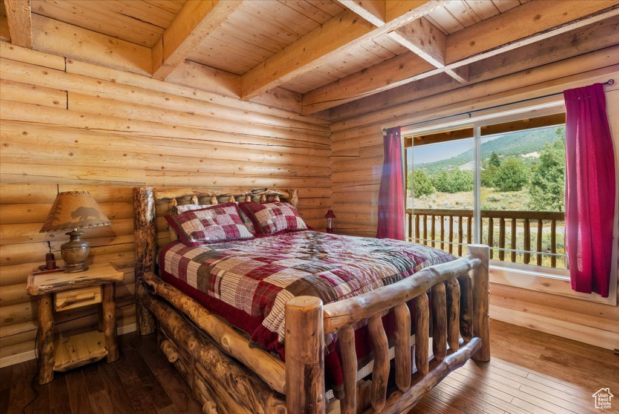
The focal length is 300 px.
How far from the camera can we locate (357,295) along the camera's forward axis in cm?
142

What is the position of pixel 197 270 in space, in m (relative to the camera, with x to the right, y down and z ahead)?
(-0.74, 0.42, 1.99)

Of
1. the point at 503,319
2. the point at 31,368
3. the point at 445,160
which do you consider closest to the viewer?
the point at 31,368

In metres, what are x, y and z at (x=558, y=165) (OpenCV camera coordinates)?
(2.41, -0.40, 2.89)

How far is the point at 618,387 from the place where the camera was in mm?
1885

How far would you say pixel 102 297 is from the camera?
2.20m

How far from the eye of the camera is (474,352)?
2.02 metres

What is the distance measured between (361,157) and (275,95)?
1.43m

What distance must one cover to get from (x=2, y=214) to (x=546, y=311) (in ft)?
14.9

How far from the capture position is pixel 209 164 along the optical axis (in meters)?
3.32

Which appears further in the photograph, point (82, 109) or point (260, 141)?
point (260, 141)

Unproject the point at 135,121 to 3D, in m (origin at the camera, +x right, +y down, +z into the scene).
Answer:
(-1.64, -0.81, 2.82)

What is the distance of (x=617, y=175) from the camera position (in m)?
2.32

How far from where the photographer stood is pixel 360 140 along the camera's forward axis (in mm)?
4219

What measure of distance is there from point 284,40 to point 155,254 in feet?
7.60

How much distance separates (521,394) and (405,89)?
10.4 feet

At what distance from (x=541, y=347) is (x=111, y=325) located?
3377mm

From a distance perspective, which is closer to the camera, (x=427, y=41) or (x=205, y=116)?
(x=427, y=41)

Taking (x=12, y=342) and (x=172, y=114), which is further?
(x=172, y=114)

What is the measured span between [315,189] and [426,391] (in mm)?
3146

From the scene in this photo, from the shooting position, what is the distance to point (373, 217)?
4.07 m

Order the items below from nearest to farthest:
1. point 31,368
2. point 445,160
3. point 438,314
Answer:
1. point 438,314
2. point 31,368
3. point 445,160

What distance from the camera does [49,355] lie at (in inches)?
77.9
